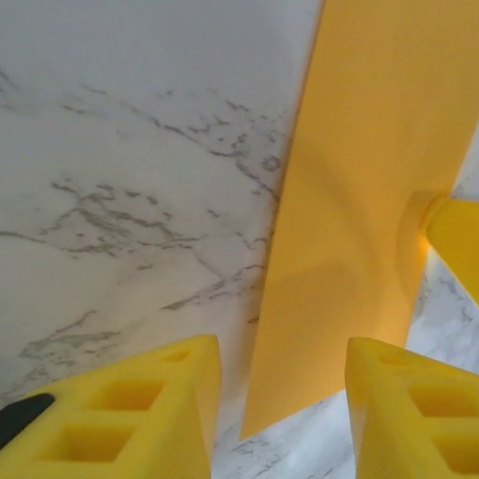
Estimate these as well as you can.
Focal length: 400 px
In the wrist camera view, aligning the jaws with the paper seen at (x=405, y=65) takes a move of 1 in right and 2 in up.
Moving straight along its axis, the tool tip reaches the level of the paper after 2 in.
